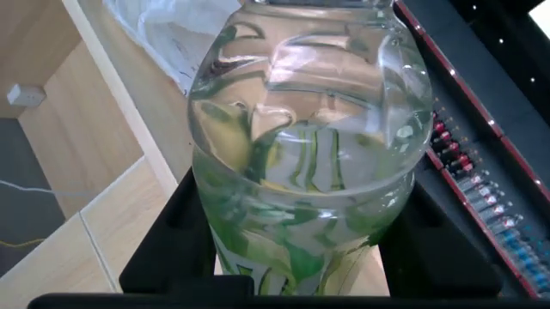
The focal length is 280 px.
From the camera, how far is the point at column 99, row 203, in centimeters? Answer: 32.5
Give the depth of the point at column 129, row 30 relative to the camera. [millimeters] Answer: 343
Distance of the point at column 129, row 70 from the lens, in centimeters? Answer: 33.1
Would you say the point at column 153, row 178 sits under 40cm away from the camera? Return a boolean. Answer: true
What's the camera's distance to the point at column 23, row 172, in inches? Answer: 42.7
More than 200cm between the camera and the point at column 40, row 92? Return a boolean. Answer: false
